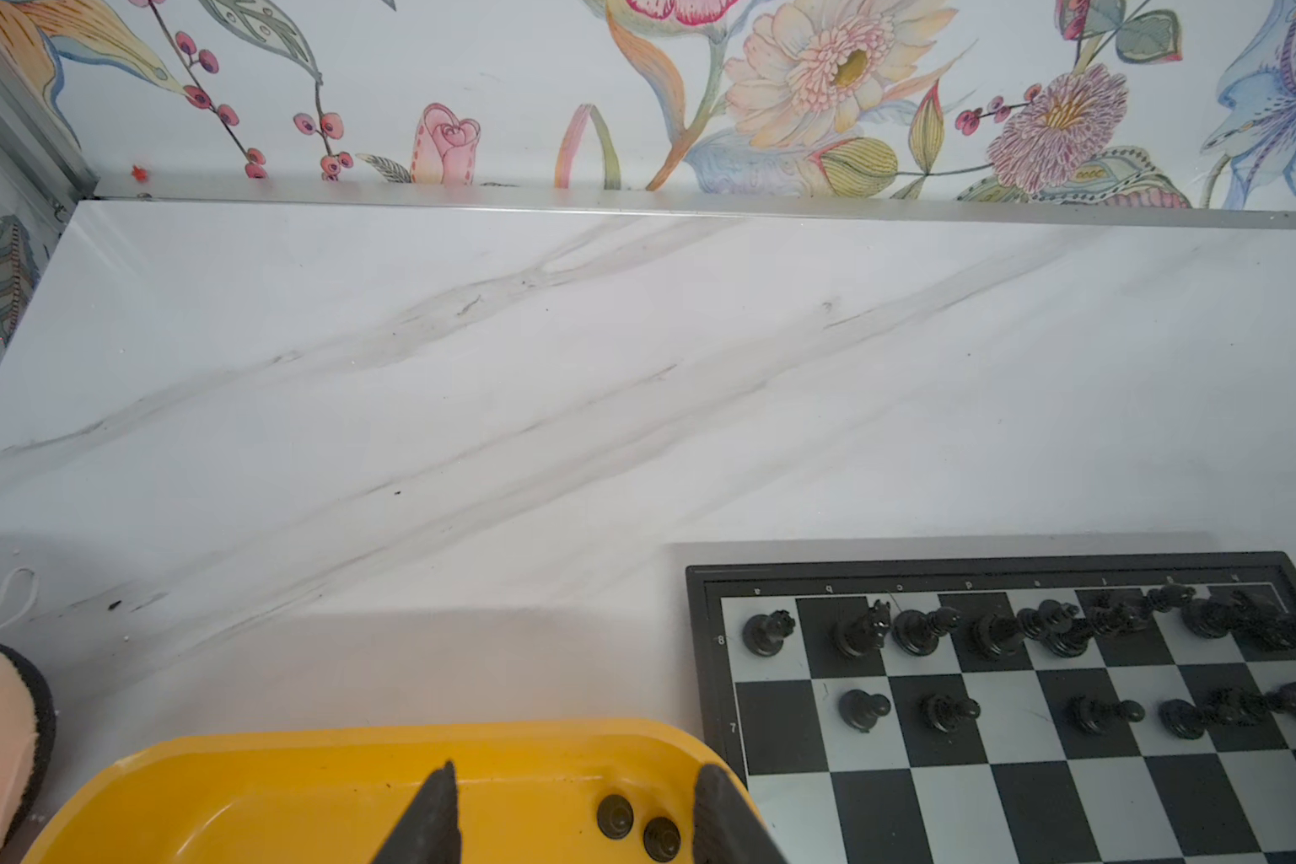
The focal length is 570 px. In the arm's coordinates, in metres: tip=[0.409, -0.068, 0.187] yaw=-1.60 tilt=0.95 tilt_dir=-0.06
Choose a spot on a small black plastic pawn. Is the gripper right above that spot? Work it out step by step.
Small black plastic pawn: at (916, 630)
Where the gripper would land: (555, 801)
Offset right in the picture: about 0.160 m
Offset up in the picture: about 0.063 m
Picture right, in the arm's axes = (cos(yaw), sin(yaw)) = (cos(-1.60), sin(-1.60)) = (-0.029, -1.000)
Picture up, in the arm's axes = (-sin(yaw), cos(yaw)) = (1.000, -0.029)
Move = offset right * picture right + offset up * picture up = 0.160 * (-0.029, -1.000) + 0.063 * (1.000, -0.029) = (0.058, -0.162) m
Goal = tip + move = (0.409, -0.068) + (0.058, -0.162) = (0.467, -0.230) m
Length of the move = sqrt(0.058^2 + (-0.162)^2) = 0.172 m
Lined up (within 0.02 m)? 0.172 >= 0.02, so no
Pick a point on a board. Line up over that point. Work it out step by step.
Board: at (1017, 855)
Where the gripper would land: (555, 801)
Offset right in the picture: about 0.189 m
Offset up in the picture: about -0.019 m
Picture right, in the arm's axes = (cos(yaw), sin(yaw)) = (cos(-1.60), sin(-1.60)) = (-0.029, -1.000)
Picture up, in the arm's axes = (-sin(yaw), cos(yaw)) = (1.000, -0.029)
Move = offset right * picture right + offset up * picture up = 0.189 * (-0.029, -1.000) + (-0.019) * (1.000, -0.029) = (-0.024, -0.188) m
Goal = tip + move = (0.409, -0.068) + (-0.024, -0.188) = (0.385, -0.256) m
Length of the move = sqrt((-0.024)^2 + (-0.188)^2) = 0.190 m
Lined up to begin with (within 0.02 m)? 0.190 >= 0.02, so no
